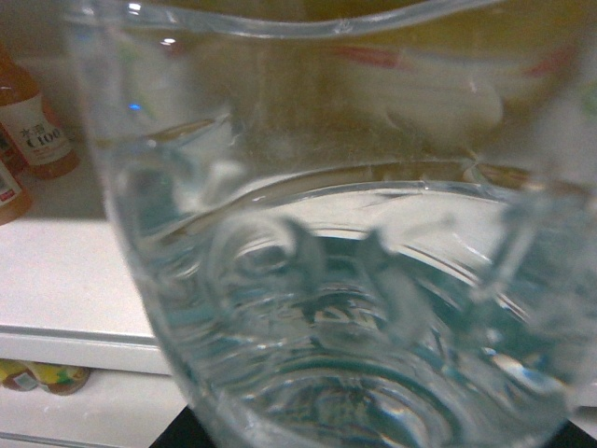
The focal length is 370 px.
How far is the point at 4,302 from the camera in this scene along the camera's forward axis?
1.153 ft

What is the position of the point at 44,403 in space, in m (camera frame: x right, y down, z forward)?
(-0.407, 0.270, 0.577)

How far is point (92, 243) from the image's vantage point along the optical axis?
16.16 inches

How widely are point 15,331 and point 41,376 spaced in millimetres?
263

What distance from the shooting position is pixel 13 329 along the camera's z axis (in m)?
0.331

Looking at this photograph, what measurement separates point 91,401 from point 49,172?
0.354 meters

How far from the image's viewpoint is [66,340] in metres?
0.317

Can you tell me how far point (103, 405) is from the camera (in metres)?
0.570

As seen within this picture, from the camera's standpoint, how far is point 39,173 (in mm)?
505

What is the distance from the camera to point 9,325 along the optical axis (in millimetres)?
329

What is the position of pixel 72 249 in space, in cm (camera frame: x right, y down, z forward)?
(-25.5, 2.1, 40.5)

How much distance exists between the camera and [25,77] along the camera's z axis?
1.473 ft

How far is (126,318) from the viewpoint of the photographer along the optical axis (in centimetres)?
32.3

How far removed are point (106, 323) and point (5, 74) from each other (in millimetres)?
340

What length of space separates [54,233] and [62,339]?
0.165 metres

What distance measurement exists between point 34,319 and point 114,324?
7.9 centimetres

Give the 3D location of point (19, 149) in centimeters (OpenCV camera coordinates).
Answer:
(-37.4, -10.6, 48.3)
